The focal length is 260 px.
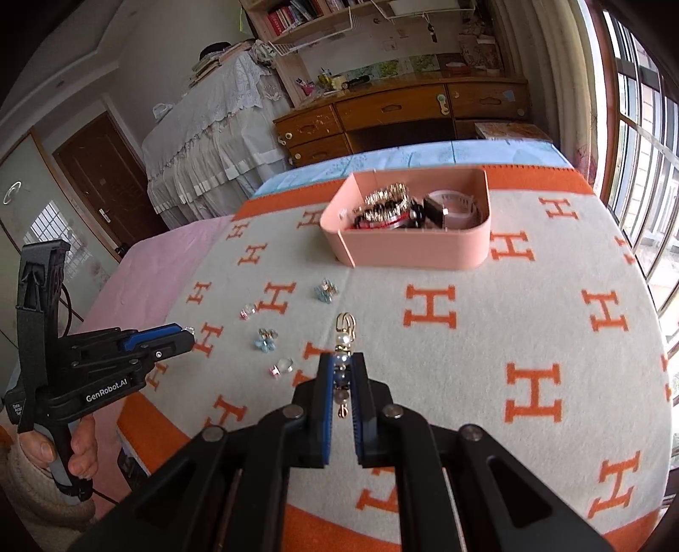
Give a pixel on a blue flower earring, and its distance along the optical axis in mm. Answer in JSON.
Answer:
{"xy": [325, 291], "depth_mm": 258}

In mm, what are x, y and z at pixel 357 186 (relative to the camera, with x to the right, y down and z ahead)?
(23, -146, 336)

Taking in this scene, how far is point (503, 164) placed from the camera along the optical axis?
31.4 centimetres

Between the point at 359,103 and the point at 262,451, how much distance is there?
1.193 meters

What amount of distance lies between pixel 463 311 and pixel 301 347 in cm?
14.9

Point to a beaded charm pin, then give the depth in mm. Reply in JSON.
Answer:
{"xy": [343, 361], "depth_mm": 116}

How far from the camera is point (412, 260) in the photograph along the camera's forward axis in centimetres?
24.1

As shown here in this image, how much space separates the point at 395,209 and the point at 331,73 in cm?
152.2

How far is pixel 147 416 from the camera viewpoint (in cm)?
24.8

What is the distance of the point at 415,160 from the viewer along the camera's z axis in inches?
15.69

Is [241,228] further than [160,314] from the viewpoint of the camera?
No

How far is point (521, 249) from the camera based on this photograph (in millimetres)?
211

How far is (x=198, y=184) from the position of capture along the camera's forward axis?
138.7 centimetres

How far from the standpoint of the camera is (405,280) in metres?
0.243

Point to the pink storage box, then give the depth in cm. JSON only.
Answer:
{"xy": [407, 251], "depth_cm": 23.3}

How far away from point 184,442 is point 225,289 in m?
0.216

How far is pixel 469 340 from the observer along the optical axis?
0.596ft

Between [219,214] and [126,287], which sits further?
[219,214]

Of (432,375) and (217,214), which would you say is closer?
(432,375)

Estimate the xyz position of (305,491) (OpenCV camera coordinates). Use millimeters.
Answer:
(-26, 147, 149)
